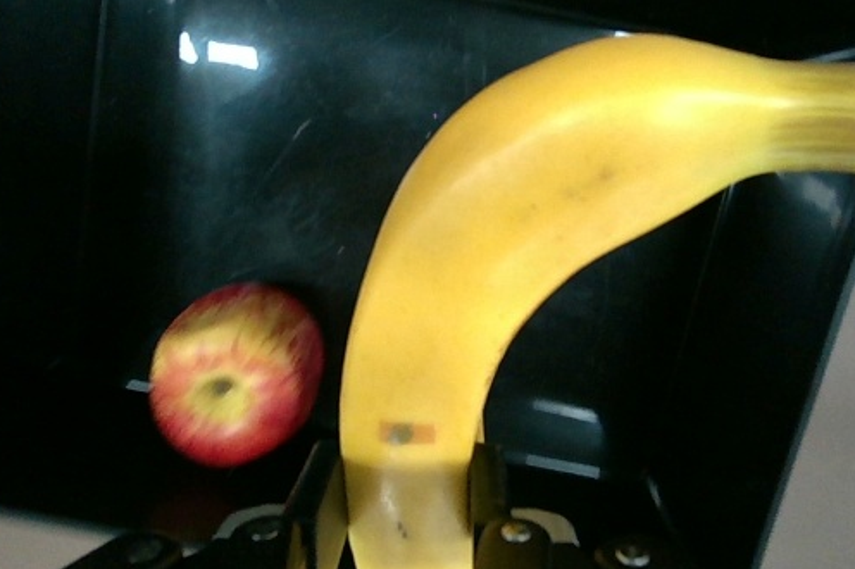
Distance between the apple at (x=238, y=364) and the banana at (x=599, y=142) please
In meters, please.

I get 0.200 m.

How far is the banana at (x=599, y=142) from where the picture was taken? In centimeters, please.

The banana at (x=599, y=142) sits about 11.4 cm away.

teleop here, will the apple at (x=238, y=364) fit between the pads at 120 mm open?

Yes.

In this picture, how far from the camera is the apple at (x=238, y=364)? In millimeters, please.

268 mm from the camera.

